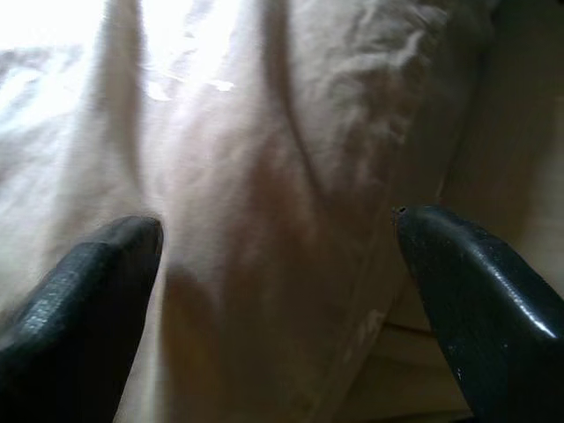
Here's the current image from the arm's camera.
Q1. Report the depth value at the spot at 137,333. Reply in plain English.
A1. It's about 84 mm away.

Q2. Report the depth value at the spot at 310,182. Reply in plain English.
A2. It's about 122 mm away.

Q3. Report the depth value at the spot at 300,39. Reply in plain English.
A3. It's about 152 mm away.

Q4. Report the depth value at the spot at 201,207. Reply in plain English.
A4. It's about 112 mm away.

